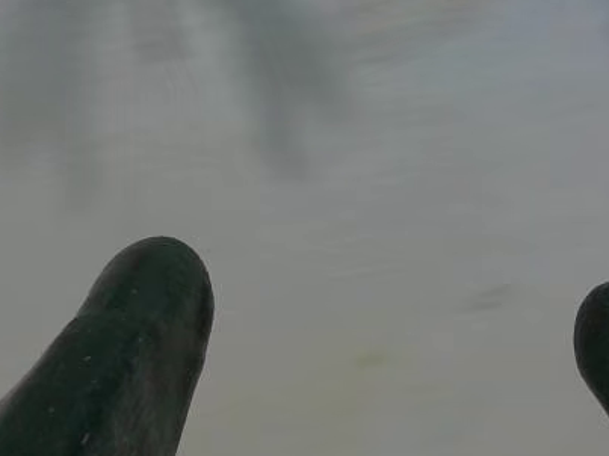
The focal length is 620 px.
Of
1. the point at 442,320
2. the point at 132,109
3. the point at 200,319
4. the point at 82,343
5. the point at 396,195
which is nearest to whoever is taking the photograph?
the point at 82,343

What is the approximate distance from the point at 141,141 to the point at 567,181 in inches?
7.39

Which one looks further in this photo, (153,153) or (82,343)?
(153,153)

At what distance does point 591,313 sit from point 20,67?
0.649 ft

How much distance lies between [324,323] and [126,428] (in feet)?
0.751

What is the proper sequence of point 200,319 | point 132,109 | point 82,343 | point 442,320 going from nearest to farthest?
point 82,343 → point 200,319 → point 132,109 → point 442,320

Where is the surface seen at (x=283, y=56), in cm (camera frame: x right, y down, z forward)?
(-0.7, -6.2, 23.1)

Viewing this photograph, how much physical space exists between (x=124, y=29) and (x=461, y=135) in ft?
0.444

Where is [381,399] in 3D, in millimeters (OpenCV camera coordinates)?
(42, 93, 328)

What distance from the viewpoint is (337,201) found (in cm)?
26.4

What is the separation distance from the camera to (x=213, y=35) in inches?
8.79

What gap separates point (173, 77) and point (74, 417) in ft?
0.598

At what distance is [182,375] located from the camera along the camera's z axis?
0.089 meters

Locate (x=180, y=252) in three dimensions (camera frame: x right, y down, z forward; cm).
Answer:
(-1.9, 0.4, 9.9)

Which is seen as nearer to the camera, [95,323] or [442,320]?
[95,323]

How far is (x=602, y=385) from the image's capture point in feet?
0.307

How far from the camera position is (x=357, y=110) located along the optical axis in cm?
24.6

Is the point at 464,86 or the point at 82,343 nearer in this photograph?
the point at 82,343

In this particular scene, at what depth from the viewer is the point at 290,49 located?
23.0 centimetres

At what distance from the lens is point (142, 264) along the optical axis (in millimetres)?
92

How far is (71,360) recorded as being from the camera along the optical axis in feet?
0.228

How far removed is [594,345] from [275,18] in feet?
0.551

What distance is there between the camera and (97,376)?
67 millimetres
